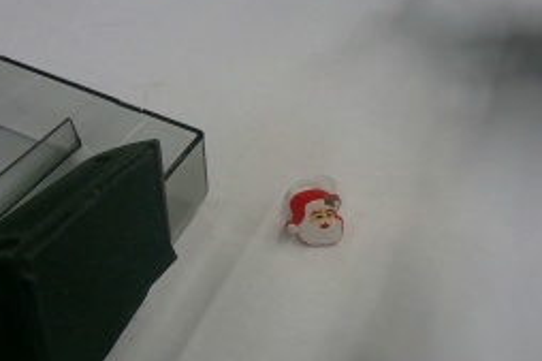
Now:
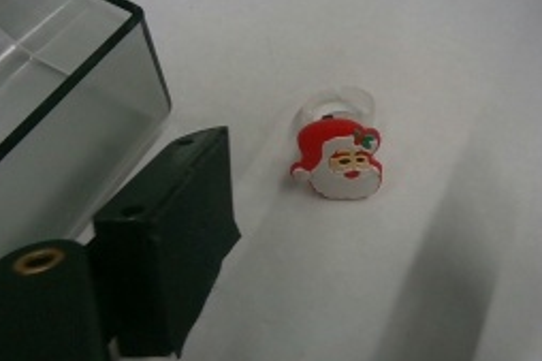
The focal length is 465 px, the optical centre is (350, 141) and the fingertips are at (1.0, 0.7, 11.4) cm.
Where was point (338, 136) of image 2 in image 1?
[314, 200]
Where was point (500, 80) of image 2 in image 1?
[419, 165]
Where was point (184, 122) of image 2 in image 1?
[211, 204]
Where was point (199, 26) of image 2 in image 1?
[215, 145]
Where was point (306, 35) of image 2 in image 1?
[287, 144]
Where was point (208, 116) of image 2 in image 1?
[226, 200]
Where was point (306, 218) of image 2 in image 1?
[295, 260]
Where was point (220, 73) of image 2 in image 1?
[232, 173]
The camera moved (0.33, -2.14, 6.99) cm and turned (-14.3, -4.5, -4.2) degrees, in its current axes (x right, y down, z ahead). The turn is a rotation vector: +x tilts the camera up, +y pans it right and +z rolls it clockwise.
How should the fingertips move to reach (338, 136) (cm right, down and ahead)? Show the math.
Same point in image 1: (314, 200)
Lens distortion: small
Corrected for the turn = (314, 200) rotated by (14.3, 4.5, 4.2) degrees = (351, 82)
Parallax in y = 82 - 136 = -54 px
Pixels from centre = 82 - 141 = -59 px
Depth = (focal length * move down - pixels from centre * move ahead) / parallax = (465 * (-2.14) - (-59) * 6.99) / (-54) = (-995.1 - (-412.41)) / (-54) = -582.69 / (-54) = 10.8 cm
Right of the camera = (x - centre x) * depth / focal length = (338 - 350) * 10.8 / 465 = -0.3 cm
Down from the camera = (y - centre y) * depth / focal length = (136 - 141) * 10.8 / 465 = -0.1 cm
From the fingertips = (right, down, depth) - fingertips = (-0.3, -0.1, 10.8) - (1.0, 0.7, 11.4) = (-1.3, -0.8, -0.6) cm
Is that point where the fingertips would close? yes
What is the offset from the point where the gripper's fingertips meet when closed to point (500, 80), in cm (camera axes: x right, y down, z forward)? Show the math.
Same point in image 1: (419, 165)
Lens distortion: small
Corrected for the turn = (419, 165) rotated by (14.3, 4.5, 4.2) degrees = (461, 54)
Parallax in x = 461 - 500 = -39 px
Pixels from centre = 461 - 350 = 111 px
Depth = (focal length * move right - pixels from centre * move ahead) / parallax = (465 * 0.33 - 111 * 6.99) / (-39) = (153.45 - 775.89) / (-39) = -622.44 / (-39) = 16.0 cm
Right of the camera = (x - centre x) * depth / focal length = (500 - 350) * 16.0 / 465 = 5.2 cm
Down from the camera = (y - centre y) * depth / focal length = (80 - 141) * 16.0 / 465 = -2.1 cm
From the fingertips = (right, down, depth) - fingertips = (5.2, -2.1, 16.0) - (1.0, 0.7, 11.4) = (4.2, -2.8, 4.6) cm
Is that point where the fingertips would close? no
